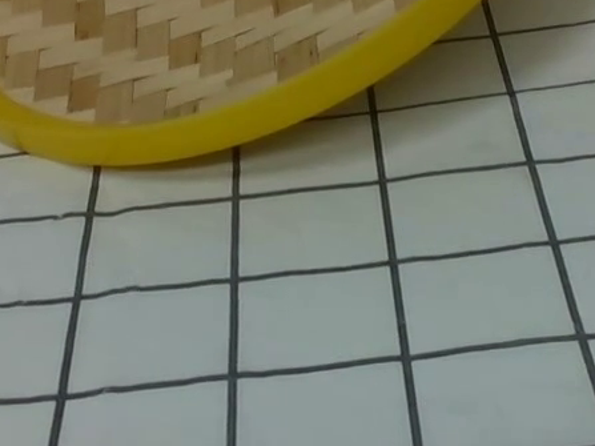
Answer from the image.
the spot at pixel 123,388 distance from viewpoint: 0.33 meters.
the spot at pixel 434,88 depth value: 0.42 meters.
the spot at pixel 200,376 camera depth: 0.33 meters.
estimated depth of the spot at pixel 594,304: 0.33 meters.
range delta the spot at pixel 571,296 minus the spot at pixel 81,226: -0.05 meters.
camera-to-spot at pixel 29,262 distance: 0.38 meters.
